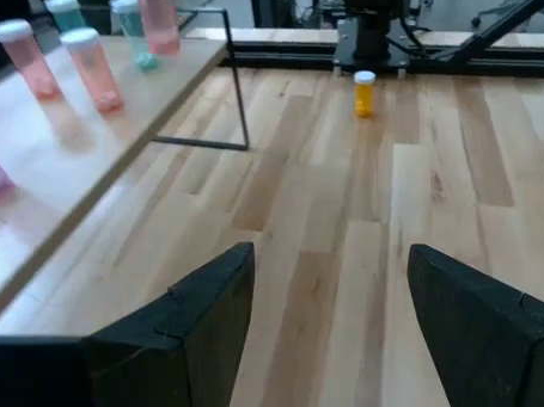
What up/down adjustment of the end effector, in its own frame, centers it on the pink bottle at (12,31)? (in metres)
For the arm to point straight at the pink bottle at (12,31), its up/down shift in the gripper frame is 0.074 m up.
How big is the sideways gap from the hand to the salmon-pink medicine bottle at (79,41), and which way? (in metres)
The lateral offset of the salmon-pink medicine bottle at (79,41) from the gripper fingertips is 0.184 m left.
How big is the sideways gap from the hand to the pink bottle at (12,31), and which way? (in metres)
The lateral offset of the pink bottle at (12,31) from the gripper fingertips is 0.248 m left.
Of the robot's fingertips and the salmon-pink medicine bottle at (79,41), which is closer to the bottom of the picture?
The robot's fingertips are nearer the bottom of the picture than the salmon-pink medicine bottle at (79,41).
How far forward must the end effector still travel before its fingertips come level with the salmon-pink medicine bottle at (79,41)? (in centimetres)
Ignoring sideways offset, the salmon-pink medicine bottle at (79,41) is ahead of the fingertips along the tool axis by 22.1 cm.
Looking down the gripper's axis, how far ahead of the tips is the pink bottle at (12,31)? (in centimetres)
The along-axis distance from the fingertips to the pink bottle at (12,31) works out to 24.2 cm.
